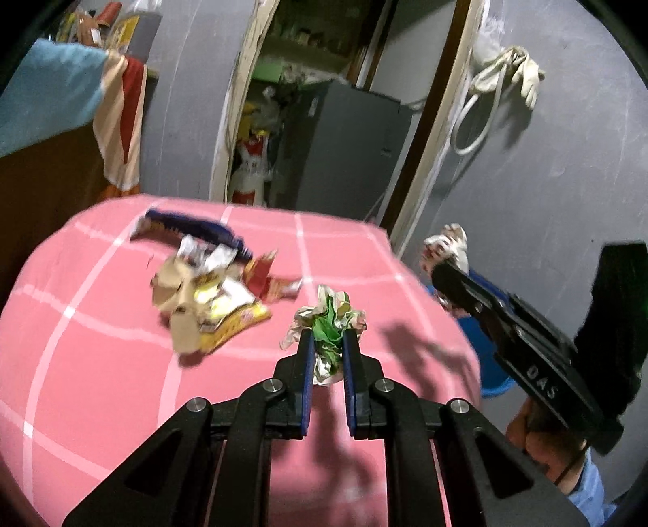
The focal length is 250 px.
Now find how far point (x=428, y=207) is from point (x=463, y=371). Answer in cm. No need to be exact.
85
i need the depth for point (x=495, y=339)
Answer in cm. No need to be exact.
10
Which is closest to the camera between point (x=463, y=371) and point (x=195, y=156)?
point (x=463, y=371)
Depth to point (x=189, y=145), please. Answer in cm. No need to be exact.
53
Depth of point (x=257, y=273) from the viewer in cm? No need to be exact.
20
